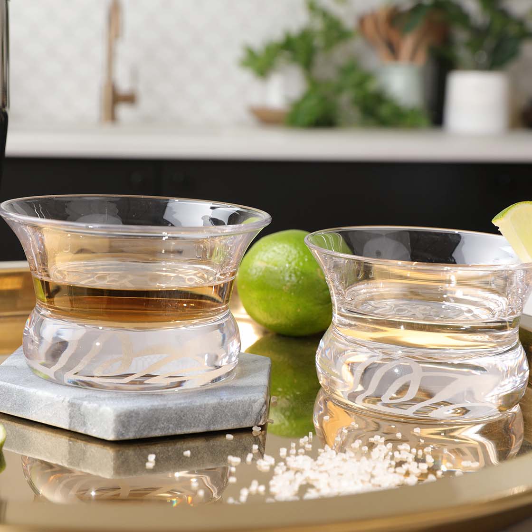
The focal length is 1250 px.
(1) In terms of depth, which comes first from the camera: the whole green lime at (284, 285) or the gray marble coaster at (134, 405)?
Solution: The gray marble coaster.
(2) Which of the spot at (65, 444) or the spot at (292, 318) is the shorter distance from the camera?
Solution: The spot at (65, 444).
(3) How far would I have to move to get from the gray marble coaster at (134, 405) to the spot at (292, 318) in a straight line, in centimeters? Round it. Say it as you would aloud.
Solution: Thirteen centimetres.
